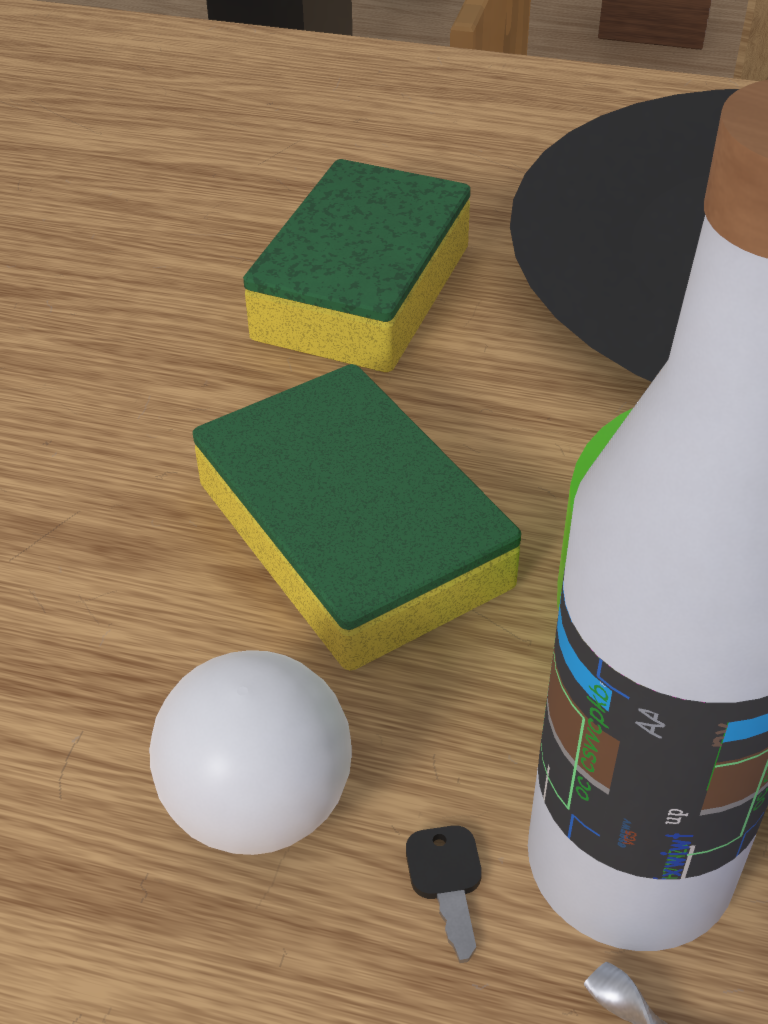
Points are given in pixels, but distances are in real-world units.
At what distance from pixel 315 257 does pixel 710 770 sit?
1.002 feet

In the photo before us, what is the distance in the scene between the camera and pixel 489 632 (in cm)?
42.8

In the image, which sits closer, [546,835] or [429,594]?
[546,835]

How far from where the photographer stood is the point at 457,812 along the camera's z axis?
1.247 feet

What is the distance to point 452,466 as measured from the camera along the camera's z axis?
0.443 m

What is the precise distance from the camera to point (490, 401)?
510mm

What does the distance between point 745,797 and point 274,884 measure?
139mm

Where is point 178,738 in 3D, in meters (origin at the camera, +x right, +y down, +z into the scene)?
(-0.055, 0.060, 0.341)

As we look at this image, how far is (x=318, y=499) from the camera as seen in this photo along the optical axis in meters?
0.433

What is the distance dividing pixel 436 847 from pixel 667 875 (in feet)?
0.245

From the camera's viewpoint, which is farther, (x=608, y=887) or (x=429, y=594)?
(x=429, y=594)

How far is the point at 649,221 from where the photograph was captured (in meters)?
0.590

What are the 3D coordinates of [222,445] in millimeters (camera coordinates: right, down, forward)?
(-57, -24, 452)

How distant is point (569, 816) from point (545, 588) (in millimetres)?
129

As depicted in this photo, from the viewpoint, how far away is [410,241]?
0.531 metres

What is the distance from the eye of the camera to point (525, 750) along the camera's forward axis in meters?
0.395

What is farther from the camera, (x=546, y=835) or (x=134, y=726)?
(x=134, y=726)

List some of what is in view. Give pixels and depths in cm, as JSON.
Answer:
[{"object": "key", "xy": [447, 879], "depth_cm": 36.1}]
